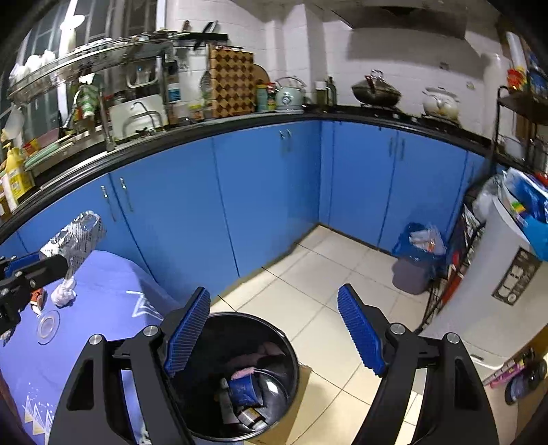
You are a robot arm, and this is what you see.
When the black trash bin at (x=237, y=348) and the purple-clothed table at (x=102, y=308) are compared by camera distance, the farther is the black trash bin.
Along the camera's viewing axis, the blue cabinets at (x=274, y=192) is 990 millimeters out.
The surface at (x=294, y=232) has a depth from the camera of 1239 millimeters.
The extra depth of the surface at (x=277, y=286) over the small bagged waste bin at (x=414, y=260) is 247 millimeters.
